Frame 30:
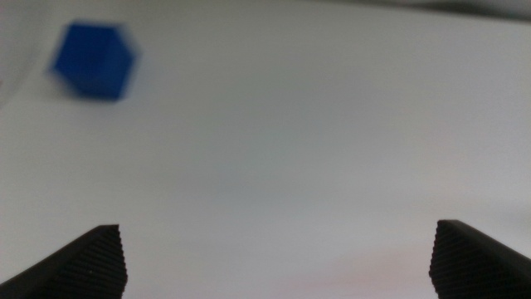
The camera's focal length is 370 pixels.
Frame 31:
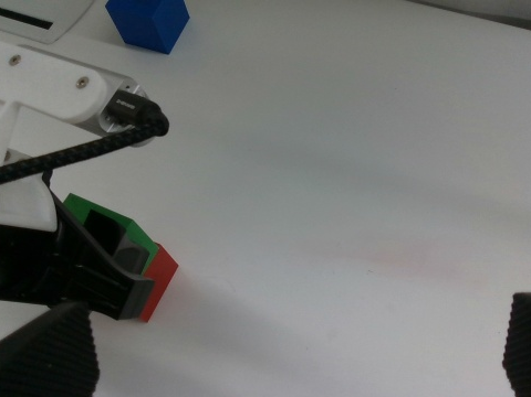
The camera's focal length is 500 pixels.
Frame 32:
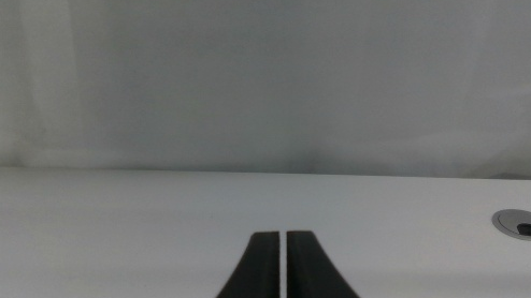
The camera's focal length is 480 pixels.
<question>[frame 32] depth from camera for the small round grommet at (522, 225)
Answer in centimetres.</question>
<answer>Maybe 49.4 cm.</answer>
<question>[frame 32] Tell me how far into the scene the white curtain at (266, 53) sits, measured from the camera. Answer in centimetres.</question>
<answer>Estimated at 55.5 cm.</answer>
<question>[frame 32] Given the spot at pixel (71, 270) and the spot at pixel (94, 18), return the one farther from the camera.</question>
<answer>the spot at pixel (94, 18)</answer>
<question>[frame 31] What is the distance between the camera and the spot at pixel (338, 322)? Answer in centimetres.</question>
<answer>Approximately 37.6 cm.</answer>
